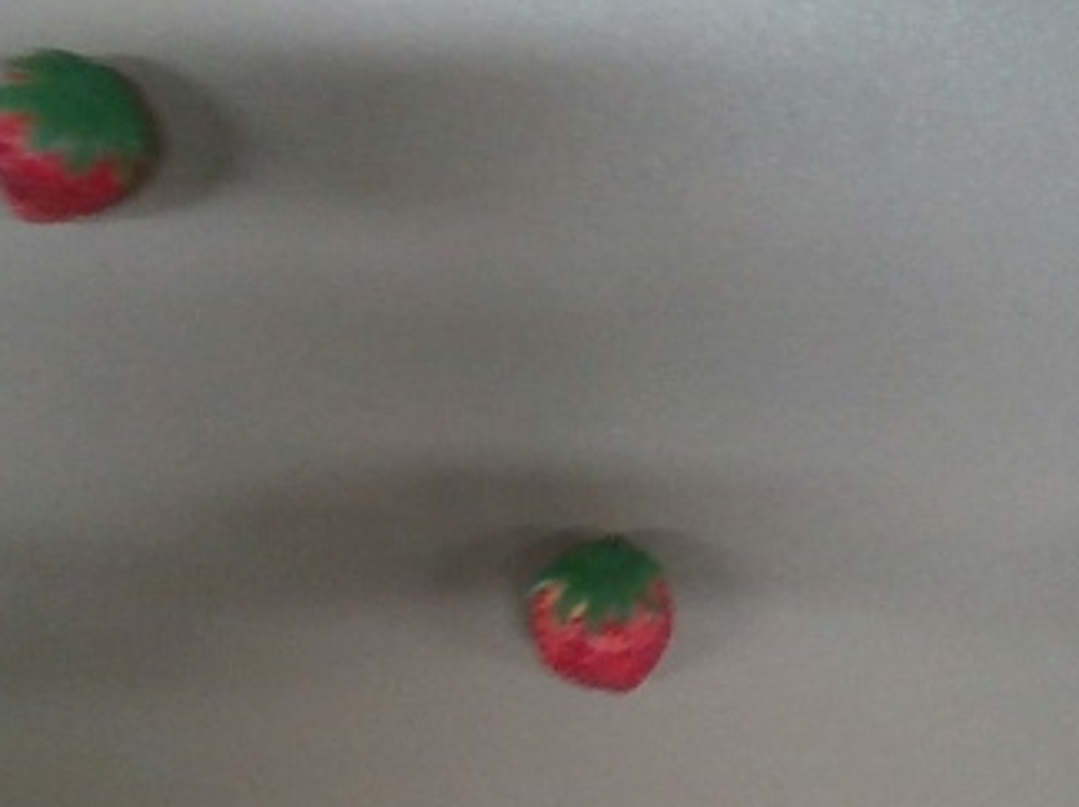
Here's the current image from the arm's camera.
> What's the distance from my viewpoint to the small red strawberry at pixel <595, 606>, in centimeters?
28.5 centimeters
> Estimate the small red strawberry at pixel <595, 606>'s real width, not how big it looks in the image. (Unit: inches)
1.3 inches
